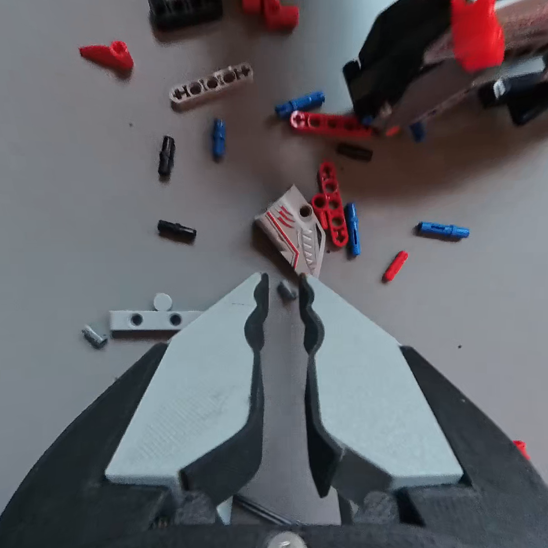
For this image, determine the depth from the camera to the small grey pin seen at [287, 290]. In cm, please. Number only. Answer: 16.1
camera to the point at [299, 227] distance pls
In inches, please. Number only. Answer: 6.1
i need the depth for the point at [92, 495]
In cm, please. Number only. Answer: 5.8
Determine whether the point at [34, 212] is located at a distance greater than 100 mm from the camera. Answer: Yes
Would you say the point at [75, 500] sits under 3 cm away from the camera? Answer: No
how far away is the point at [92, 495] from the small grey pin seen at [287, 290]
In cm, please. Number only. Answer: 11.4
